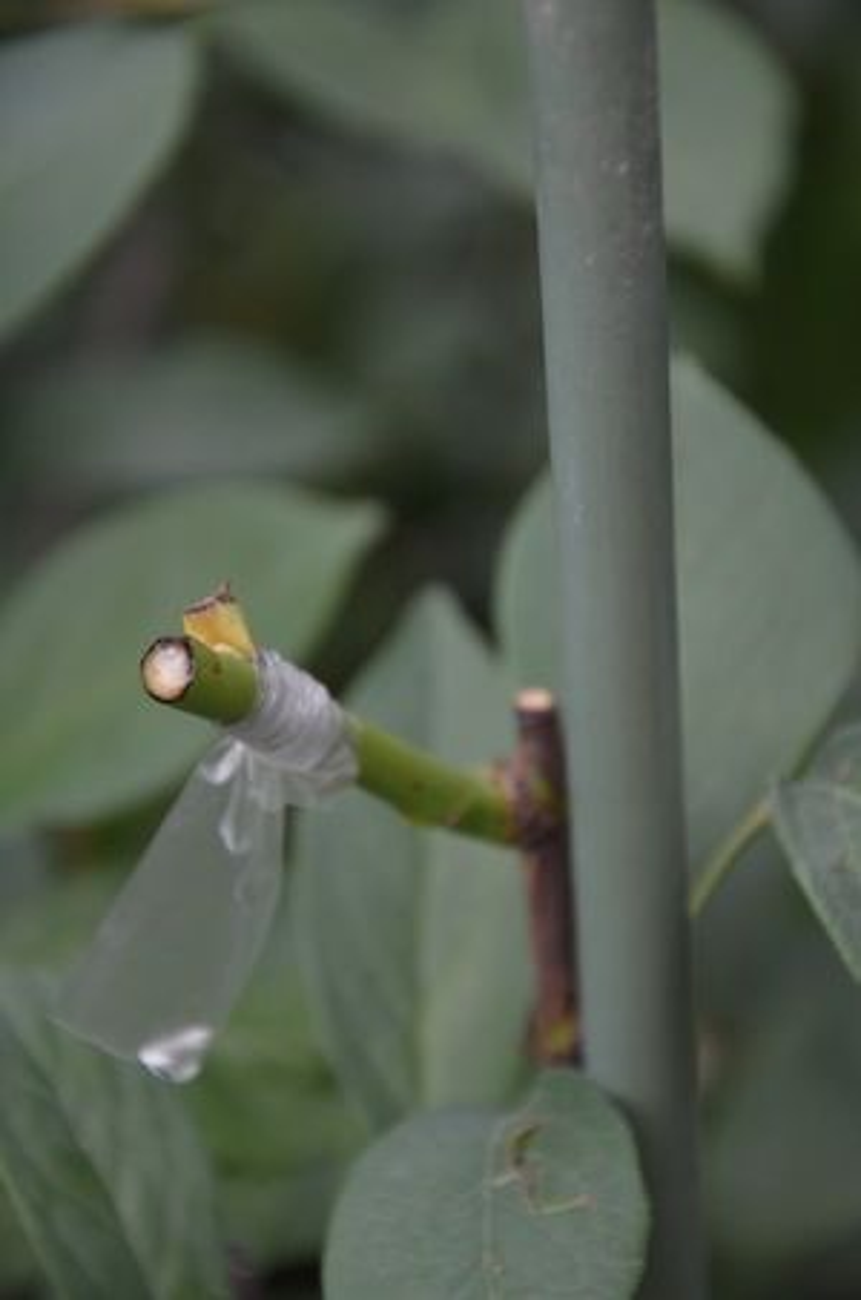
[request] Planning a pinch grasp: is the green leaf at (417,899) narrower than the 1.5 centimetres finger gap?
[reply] no
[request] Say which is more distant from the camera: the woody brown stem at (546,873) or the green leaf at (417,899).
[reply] the green leaf
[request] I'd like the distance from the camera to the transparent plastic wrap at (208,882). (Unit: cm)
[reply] about 41 centimetres
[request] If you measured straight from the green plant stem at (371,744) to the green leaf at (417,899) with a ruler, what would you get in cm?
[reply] about 13 centimetres
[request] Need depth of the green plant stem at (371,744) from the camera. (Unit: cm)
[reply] about 39 centimetres
